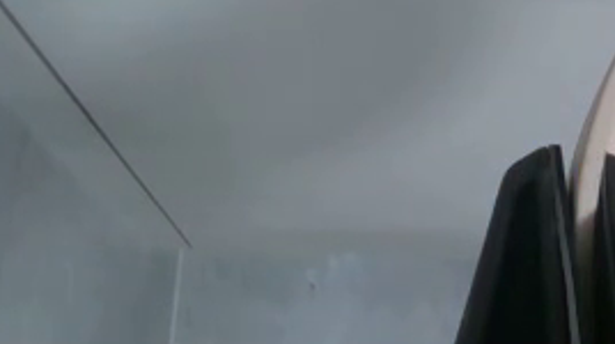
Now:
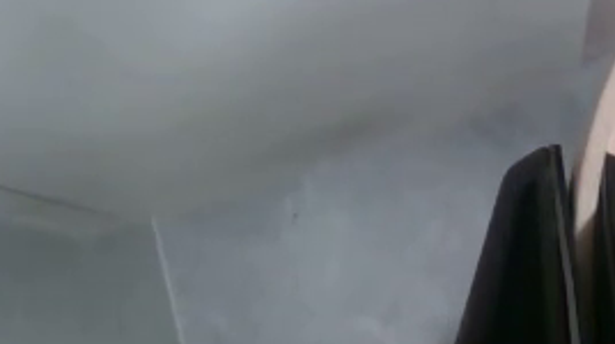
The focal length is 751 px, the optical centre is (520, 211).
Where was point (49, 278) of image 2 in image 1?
[117, 280]
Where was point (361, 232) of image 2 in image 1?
[365, 320]
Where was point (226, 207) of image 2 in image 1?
[253, 261]
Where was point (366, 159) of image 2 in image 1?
[390, 258]
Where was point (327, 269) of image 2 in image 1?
[325, 343]
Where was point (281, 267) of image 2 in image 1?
[284, 329]
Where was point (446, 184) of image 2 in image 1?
[451, 302]
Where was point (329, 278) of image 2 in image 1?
out of view
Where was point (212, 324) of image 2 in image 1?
out of view
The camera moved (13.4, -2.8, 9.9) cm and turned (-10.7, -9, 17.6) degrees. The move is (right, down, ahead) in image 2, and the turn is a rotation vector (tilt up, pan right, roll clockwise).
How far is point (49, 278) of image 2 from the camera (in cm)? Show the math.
In image 1: (117, 280)
Lens distortion: small
Corrected for the turn = (117, 280) rotated by (10.7, 9, -17.6) degrees = (276, 234)
Disparity in x = 276 - 49 = 227 px
Pixels from centre = 276 - 520 = -244 px
Depth = (focal length × move right - pixels from centre × move ahead) / disparity = (751 × 13.4 - (-244) × 9.9) / 227 = (10063.4 - (-2415.6)) / 227 = 12479 / 227 = 55.0 cm
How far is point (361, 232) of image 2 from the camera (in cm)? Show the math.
In image 1: (365, 320)
Lens distortion: small
Corrected for the turn = (365, 320) rotated by (10.7, 9, -17.6) degrees = (503, 203)
Disparity in x = 503 - 361 = 142 px
Pixels from centre = 503 - 520 = -17 px
Depth = (focal length × move right - pixels from centre × move ahead) / disparity = (751 × 13.4 - (-17) × 9.9) / 142 = (10063.4 - (-168.3)) / 142 = 10231.7 / 142 = 72.1 cm
